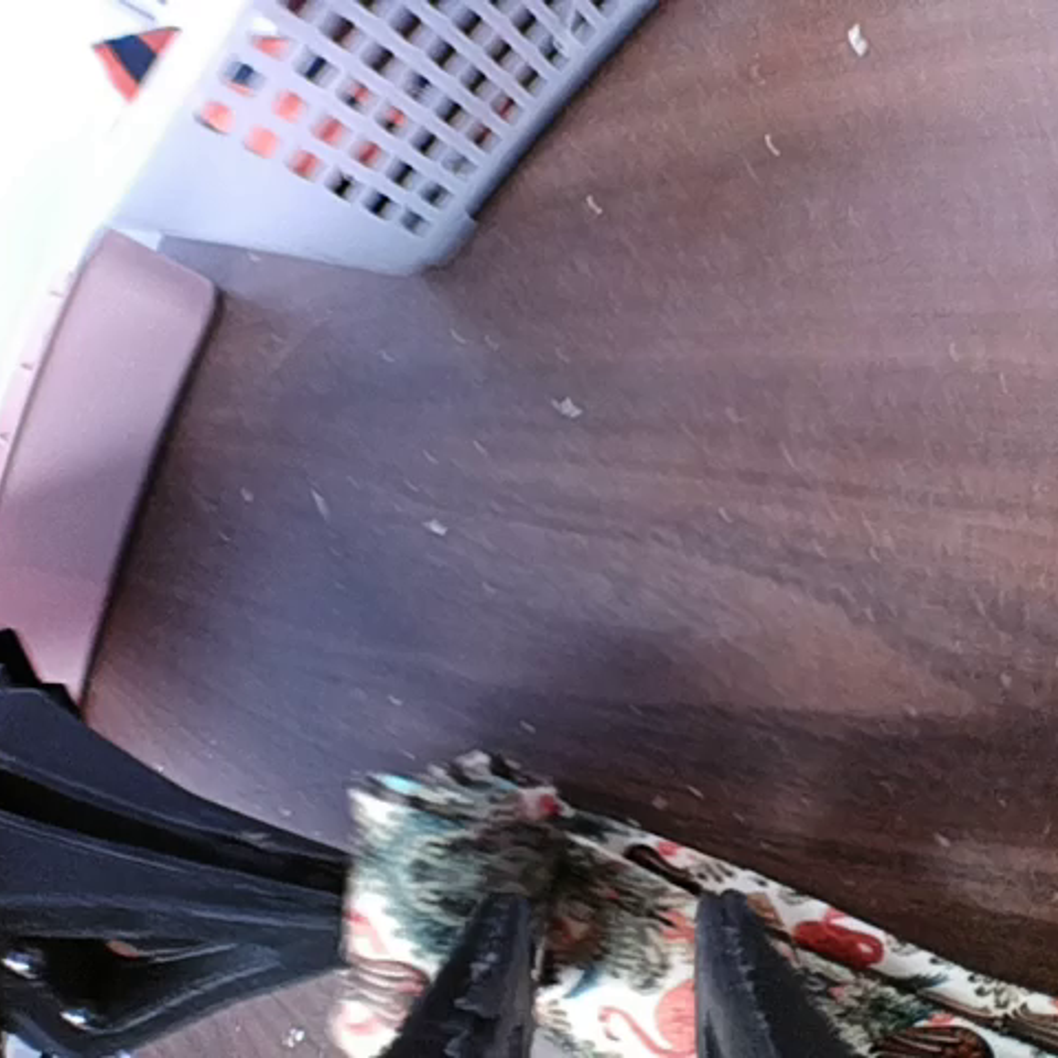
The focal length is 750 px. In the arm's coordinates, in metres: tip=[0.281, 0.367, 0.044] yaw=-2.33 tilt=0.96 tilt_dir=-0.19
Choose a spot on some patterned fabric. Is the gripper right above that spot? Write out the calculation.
Patterned fabric: at (452, 836)
Going straight down, the gripper lands at: (610, 927)
Gap right in the picture ≈ -0.018 m
Gap up in the picture ≈ 0.013 m
Picture right, in the arm's axes = (cos(yaw), sin(yaw)) = (cos(-2.33), sin(-2.33)) = (-0.688, -0.725)
Picture up, in the arm's axes = (-sin(yaw), cos(yaw)) = (0.725, -0.688)
Move = gap right × picture right + gap up × picture up = -0.018 × (-0.688, -0.725) + 0.013 × (0.725, -0.688) = (0.022, 0.004) m
Goal = tip + move = (0.281, 0.367) + (0.022, 0.004) = (0.303, 0.371) m
Distance to move = √(0.022² + 0.004²) = 0.022 m
Lined up (within 0.02 m)? 0.022 ≥ 0.02, so no
